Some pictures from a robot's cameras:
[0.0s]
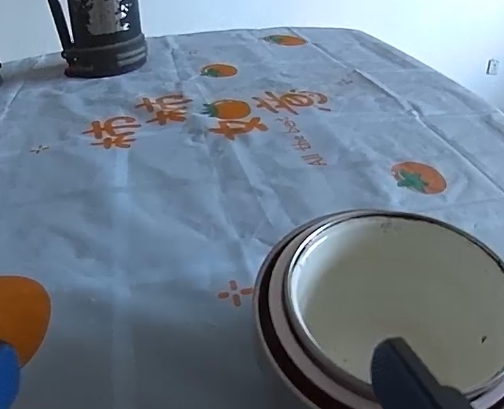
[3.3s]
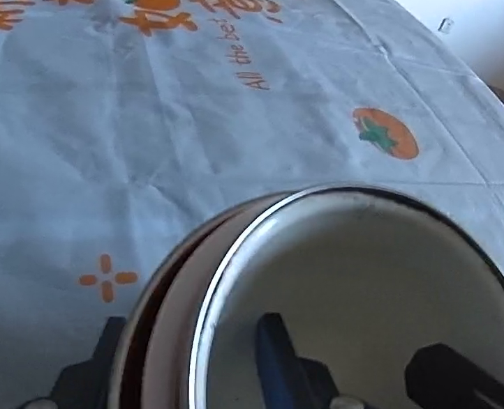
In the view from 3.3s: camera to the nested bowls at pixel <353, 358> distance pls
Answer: about 133 mm
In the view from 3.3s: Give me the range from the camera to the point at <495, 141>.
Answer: about 353 mm
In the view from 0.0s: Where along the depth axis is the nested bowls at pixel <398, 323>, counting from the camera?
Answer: about 184 mm
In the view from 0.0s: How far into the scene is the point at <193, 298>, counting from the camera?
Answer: about 247 mm
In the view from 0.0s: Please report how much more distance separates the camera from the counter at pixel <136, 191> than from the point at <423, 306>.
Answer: about 153 mm
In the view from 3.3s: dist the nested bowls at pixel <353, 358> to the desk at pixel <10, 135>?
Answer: about 183 mm
